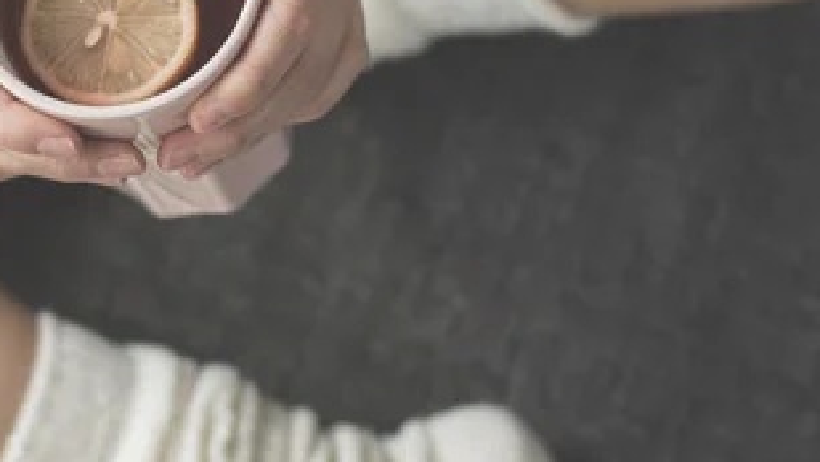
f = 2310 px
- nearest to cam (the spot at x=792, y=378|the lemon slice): the lemon slice
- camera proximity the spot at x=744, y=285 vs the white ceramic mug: the white ceramic mug
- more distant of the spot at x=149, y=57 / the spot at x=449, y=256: the spot at x=449, y=256
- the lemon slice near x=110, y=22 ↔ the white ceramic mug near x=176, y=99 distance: 0.039 m
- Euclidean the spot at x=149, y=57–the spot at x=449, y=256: 0.405 m
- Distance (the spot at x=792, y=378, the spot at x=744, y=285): 0.046 m
